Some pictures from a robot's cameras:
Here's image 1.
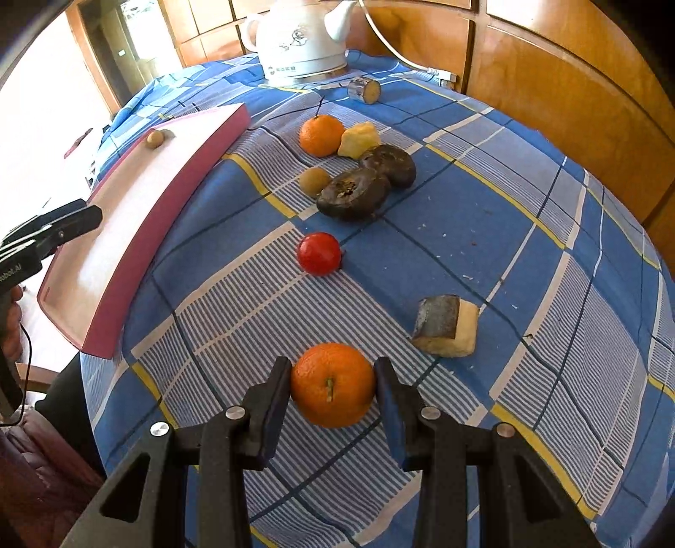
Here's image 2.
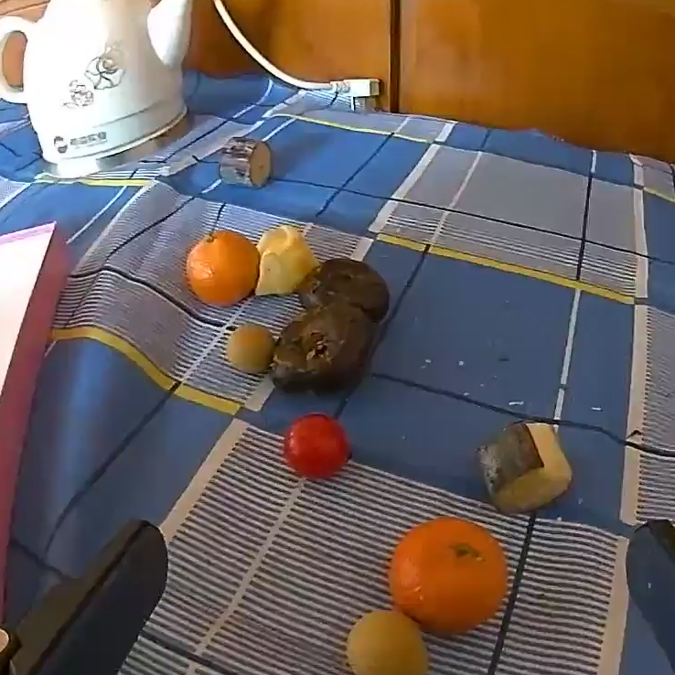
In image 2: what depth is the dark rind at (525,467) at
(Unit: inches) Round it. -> 8
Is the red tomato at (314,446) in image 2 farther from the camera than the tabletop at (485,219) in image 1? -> Yes.
